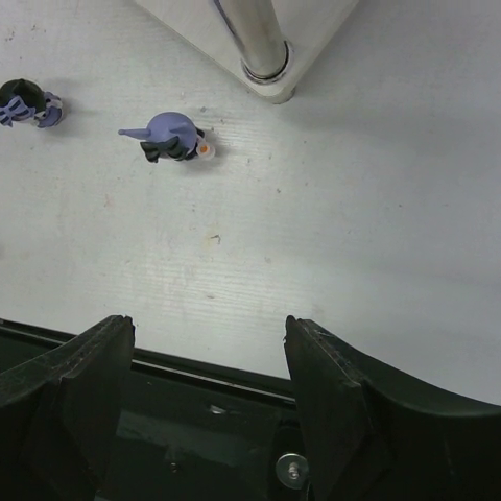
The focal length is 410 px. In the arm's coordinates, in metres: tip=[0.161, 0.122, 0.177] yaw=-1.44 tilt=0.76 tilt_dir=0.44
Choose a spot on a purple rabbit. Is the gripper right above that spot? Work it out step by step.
Purple rabbit: at (171, 136)
Where the gripper would land: (269, 239)
Offset right in the picture ≈ -0.061 m
Offset up in the picture ≈ 0.074 m
Picture right, in the arm's axes = (cos(yaw), sin(yaw)) = (cos(-1.44), sin(-1.44)) = (0.130, -0.991)
Picture up, in the arm's axes = (-sin(yaw), cos(yaw)) = (0.991, 0.130)
Move = offset right * picture right + offset up * picture up = -0.061 * (0.130, -0.991) + 0.074 * (0.991, 0.130) = (0.065, 0.070) m
New position = tip + move = (0.161, 0.122) + (0.065, 0.070) = (0.226, 0.192) m
Distance to move = sqrt(0.065^2 + 0.070^2) = 0.096 m
Lined up (within 0.02 m)? 0.096 >= 0.02, so no
